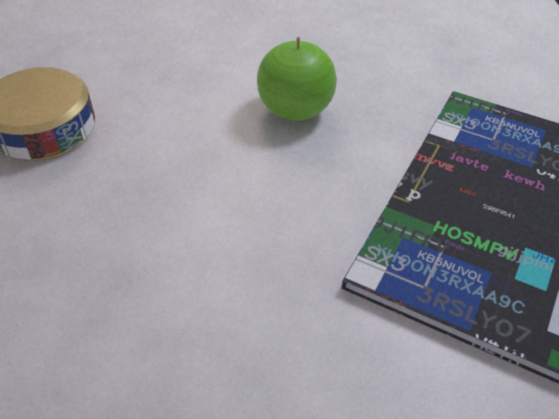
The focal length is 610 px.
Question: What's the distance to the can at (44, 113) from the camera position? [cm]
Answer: 46.9

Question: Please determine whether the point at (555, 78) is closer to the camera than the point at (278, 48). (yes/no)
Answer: No

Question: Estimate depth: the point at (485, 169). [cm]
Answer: 46.7

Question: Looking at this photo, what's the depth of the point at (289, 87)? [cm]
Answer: 47.8

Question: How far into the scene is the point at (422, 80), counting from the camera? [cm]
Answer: 56.2

